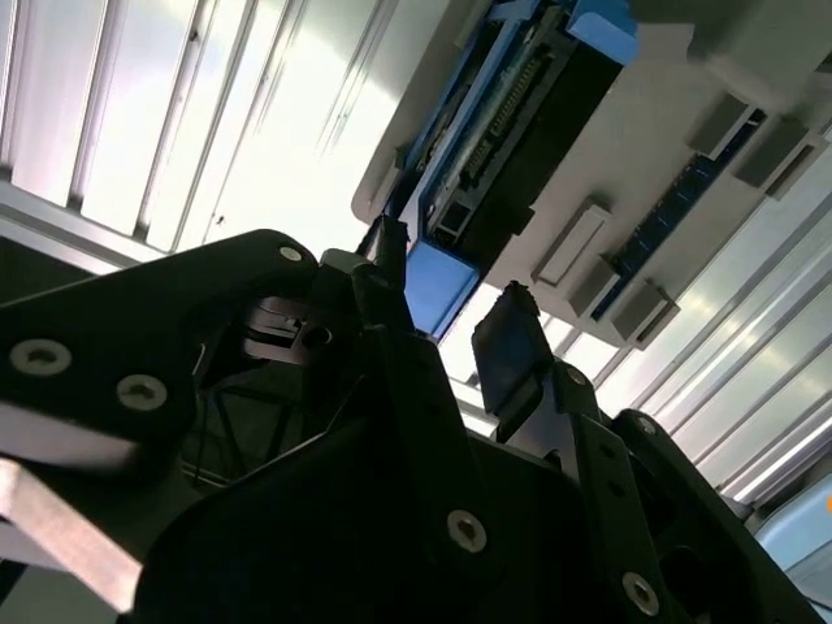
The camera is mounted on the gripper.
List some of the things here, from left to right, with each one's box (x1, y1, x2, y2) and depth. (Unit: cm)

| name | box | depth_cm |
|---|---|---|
| light blue plastic object | [406, 239, 478, 339] | 15.3 |
| light blue plastic object | [567, 0, 638, 65] | 11.4 |
| light blue plastic object | [755, 474, 832, 571] | 39.8 |

